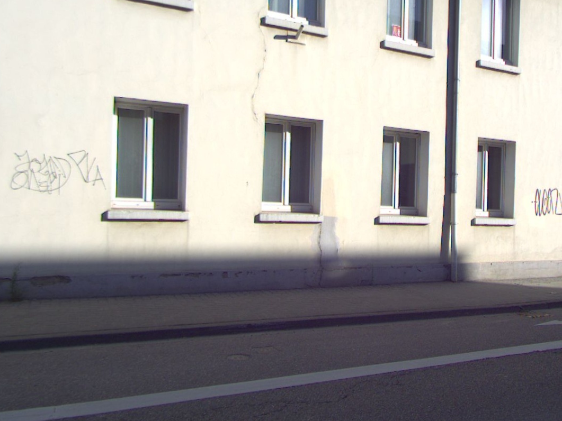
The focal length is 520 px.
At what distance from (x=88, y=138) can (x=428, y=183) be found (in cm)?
579

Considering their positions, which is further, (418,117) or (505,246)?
(505,246)

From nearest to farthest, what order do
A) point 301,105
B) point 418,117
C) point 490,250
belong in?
point 301,105 → point 418,117 → point 490,250

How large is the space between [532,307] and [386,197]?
3.17m

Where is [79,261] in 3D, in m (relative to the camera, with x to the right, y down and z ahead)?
(-2.72, 0.67, 7.55)

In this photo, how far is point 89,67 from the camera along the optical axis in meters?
7.52

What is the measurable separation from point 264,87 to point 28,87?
3.23 metres

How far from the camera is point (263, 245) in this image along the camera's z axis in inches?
334

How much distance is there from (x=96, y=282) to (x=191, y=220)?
1.52 meters

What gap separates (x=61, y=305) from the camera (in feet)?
23.8

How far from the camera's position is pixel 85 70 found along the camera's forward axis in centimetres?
749

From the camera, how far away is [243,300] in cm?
804

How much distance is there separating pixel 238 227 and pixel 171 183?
49.2 inches

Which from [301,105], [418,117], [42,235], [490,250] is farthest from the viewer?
[490,250]

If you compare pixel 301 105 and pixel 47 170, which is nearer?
pixel 47 170

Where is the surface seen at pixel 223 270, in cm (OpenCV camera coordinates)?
(-86, 89, 819)

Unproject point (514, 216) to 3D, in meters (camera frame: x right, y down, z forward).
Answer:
(4.86, 0.13, 10.39)

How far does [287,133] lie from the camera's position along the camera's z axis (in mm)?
9010

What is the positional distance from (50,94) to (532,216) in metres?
9.13

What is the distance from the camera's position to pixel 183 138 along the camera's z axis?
26.1 feet

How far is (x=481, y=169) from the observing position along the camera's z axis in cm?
1043

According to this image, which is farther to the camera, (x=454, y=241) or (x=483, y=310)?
(x=454, y=241)

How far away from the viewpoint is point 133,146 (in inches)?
319
